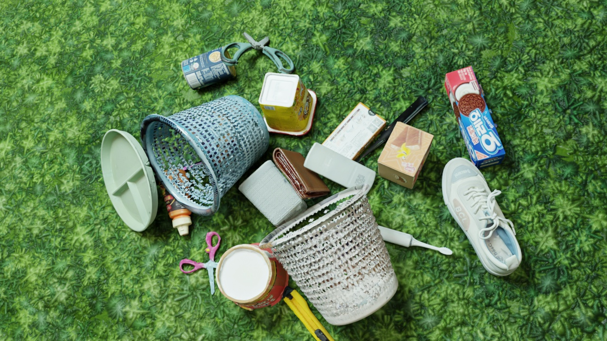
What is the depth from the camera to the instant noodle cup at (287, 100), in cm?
95.2
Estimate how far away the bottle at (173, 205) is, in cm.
96.9
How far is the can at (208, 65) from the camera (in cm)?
104.8
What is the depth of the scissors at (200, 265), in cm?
93.6
